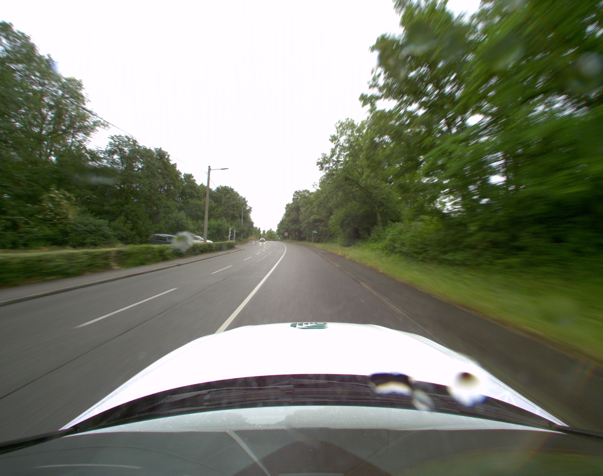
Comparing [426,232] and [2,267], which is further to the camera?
[426,232]

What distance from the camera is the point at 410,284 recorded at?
683cm

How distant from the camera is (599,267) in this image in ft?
16.3

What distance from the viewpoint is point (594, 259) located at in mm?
5251

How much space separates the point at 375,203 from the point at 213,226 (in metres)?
31.7

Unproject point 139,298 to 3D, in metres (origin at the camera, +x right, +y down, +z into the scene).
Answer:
(-4.35, 1.59, 5.92)

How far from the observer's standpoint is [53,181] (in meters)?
24.4

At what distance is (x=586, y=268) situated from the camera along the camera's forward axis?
535 cm

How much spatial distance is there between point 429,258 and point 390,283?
213 inches

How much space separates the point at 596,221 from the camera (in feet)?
19.0

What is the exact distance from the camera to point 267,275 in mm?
9292

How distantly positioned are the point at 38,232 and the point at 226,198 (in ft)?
108

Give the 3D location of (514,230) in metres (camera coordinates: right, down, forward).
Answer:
(6.43, -0.19, 6.95)

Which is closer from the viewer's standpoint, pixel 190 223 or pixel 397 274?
pixel 397 274

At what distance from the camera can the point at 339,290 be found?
6.42 m

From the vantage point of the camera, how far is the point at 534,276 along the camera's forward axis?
621cm

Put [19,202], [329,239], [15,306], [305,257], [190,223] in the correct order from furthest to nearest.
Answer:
[329,239] → [190,223] → [19,202] → [305,257] → [15,306]

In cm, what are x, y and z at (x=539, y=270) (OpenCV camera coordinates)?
(637, 91, 614)

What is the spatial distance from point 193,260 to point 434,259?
14.7 m

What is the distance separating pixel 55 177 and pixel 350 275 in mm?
37723

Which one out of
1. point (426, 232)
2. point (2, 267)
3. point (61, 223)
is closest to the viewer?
point (2, 267)

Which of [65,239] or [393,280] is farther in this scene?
[65,239]

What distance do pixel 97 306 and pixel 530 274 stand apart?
11.2 metres
